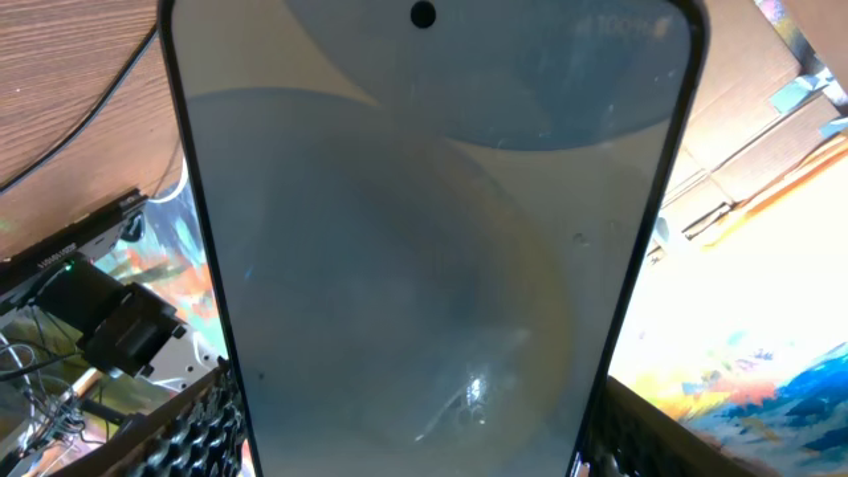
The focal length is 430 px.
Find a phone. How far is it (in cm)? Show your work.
Position in the image: (437, 265)
Endpoints: (203, 238), (648, 238)
Size in the image = 648 − 203 = 445 px
Real size ≈ 7.5 cm
Distance = focal length × real size ÷ size in the image = 430 × 7.5 ÷ 445 = 7.2 cm
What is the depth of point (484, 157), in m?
0.07
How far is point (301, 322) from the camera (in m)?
0.08
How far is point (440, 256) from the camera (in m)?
0.07
